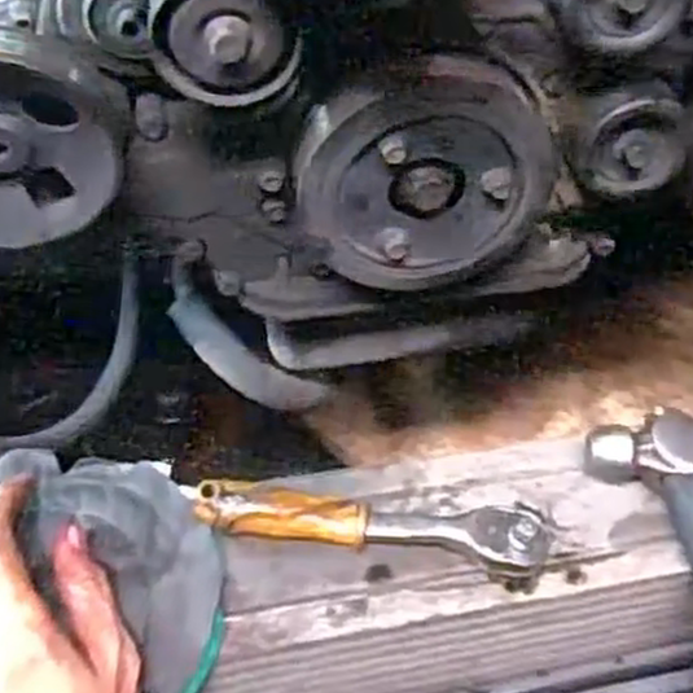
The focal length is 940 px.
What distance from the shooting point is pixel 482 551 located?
485 mm

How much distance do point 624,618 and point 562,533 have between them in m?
0.054

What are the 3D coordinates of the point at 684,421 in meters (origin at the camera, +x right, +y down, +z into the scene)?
(0.186, 0.040, 0.507)

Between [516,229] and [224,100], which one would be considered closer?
[224,100]

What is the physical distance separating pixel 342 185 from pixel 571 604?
10.10 inches

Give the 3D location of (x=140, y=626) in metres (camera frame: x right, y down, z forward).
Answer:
(-0.093, 0.126, 0.465)

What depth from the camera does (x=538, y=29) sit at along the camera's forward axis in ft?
1.659

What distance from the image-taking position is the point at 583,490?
1.710ft

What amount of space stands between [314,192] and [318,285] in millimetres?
109

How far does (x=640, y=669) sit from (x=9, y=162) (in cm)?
43.2

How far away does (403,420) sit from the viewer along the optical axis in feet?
3.323

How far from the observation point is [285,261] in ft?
2.023

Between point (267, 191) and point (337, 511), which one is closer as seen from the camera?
point (337, 511)

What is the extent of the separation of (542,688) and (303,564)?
146 millimetres

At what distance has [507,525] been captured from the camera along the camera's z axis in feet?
1.589

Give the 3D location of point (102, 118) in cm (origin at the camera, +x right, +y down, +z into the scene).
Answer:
(-12.4, -11.9, 48.5)

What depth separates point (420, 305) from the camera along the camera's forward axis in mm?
660

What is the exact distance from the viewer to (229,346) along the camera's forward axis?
0.711 m

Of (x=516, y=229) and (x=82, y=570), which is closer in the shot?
(x=82, y=570)

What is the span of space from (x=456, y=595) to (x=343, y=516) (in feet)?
0.224

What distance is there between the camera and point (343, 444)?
0.987 metres
